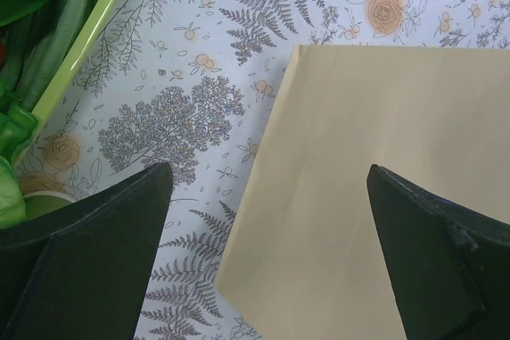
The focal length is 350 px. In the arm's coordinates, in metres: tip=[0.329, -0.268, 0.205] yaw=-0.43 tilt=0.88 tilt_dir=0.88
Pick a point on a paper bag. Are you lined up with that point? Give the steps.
Paper bag: at (467, 122)
Spot straight below the gripper: (212, 143)
Offset right in the image ≈ 0.108 m
Offset up in the image ≈ 0.022 m
Image right, in the arm's axes = (cos(yaw), sin(yaw)) = (cos(-0.43), sin(-0.43)) = (0.909, -0.417)
Image up, in the arm's axes = (-sin(yaw), cos(yaw)) = (0.417, 0.909)
Move = offset right · image right + offset up · image up = 0.108 · (0.909, -0.417) + 0.022 · (0.417, 0.909) = (0.107, -0.025) m
New position = tip + move = (0.329, -0.268) + (0.107, -0.025) = (0.436, -0.293) m
Length of the move = √(0.107² + (-0.025)²) = 0.110 m
Lined up (within 0.02 m)? 0.110 ≥ 0.02, so no
